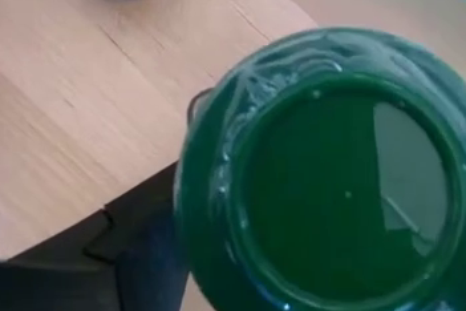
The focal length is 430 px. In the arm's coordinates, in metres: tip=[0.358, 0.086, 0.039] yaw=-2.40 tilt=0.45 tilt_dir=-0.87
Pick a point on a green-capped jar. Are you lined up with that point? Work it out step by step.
Green-capped jar: pixel (344, 184)
Going straight down, the gripper lands at: (306, 174)
Error right in the picture ≈ -0.001 m
Error up in the picture ≈ 0.002 m
Picture right, in the arm's axes = (cos(yaw), sin(yaw)) = (cos(-2.40), sin(-2.40)) = (-0.737, -0.675)
Picture up, in the arm's axes = (-sin(yaw), cos(yaw)) = (0.675, -0.737)
Move = error right × picture right + error up × picture up = -0.001 × (-0.737, -0.675) + 0.002 × (0.675, -0.737) = (0.002, -0.001) m
Target = tip + move = (0.358, 0.086) + (0.002, -0.001) = (0.360, 0.085) m
Distance to move = √(0.002² + (-0.001)²) = 0.002 m
Lined up (within 0.02 m)? 0.002 < 0.02, so yes
